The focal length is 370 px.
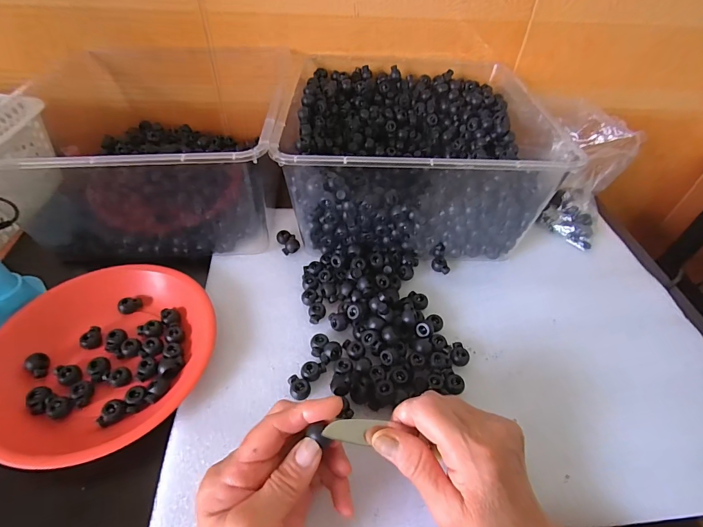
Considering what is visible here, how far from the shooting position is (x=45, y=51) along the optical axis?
49.8cm

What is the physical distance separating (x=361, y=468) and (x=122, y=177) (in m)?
0.430

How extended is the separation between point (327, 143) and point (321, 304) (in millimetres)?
201

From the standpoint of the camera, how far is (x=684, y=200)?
685mm

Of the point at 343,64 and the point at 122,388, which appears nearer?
the point at 122,388

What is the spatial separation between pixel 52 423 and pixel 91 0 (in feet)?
1.668

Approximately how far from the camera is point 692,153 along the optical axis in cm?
62.9

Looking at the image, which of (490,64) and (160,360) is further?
(490,64)

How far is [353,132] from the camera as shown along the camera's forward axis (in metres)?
0.474

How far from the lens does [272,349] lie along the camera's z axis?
0.359 metres

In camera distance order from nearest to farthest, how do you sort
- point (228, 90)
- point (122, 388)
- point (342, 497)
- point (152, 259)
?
point (342, 497) → point (122, 388) → point (152, 259) → point (228, 90)

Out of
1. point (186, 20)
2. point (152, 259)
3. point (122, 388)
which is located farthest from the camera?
point (186, 20)

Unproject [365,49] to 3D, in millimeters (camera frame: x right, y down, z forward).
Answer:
(19, -306, 526)

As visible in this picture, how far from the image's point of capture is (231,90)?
557 millimetres

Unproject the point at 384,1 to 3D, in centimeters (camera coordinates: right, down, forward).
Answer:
(4.4, -34.6, 48.5)

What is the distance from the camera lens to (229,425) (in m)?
0.307

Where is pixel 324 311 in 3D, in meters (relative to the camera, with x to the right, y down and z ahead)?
(-0.028, 0.050, 0.380)

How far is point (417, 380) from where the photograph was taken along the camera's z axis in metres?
0.326

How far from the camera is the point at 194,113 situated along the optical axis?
0.580m

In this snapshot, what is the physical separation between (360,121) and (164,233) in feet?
0.928

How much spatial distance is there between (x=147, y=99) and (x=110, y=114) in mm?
70

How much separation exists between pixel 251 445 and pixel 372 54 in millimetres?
519

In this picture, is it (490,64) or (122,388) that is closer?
(122,388)
